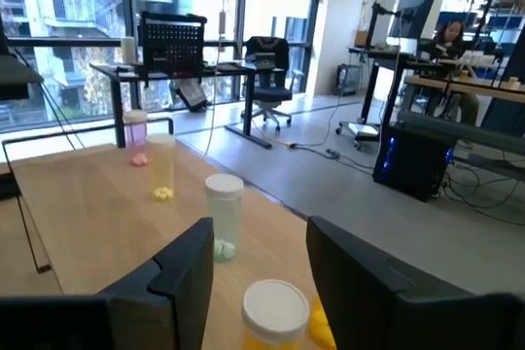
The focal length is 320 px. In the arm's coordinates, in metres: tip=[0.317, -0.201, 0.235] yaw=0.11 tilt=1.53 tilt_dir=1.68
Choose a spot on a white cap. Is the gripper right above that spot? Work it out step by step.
White cap: at (224, 184)
Going straight down, the gripper lands at: (253, 328)
Error right in the picture ≈ -0.017 m
Error up in the picture ≈ 0.099 m
Picture right, in the arm's axes = (cos(yaw), sin(yaw)) = (cos(0.11), sin(0.11)) = (0.994, 0.110)
Picture up, in the arm's axes = (-sin(yaw), cos(yaw)) = (-0.110, 0.994)
Move = error right × picture right + error up × picture up = -0.017 × (0.994, 0.110) + 0.099 × (-0.110, 0.994) = (-0.028, 0.097) m
New position = tip + move = (0.317, -0.201) + (-0.028, 0.097) = (0.289, -0.104) m
Length of the move = √((-0.028)² + 0.097²) = 0.101 m
Lined up (within 0.02 m)? 0.101 ≥ 0.02, so no
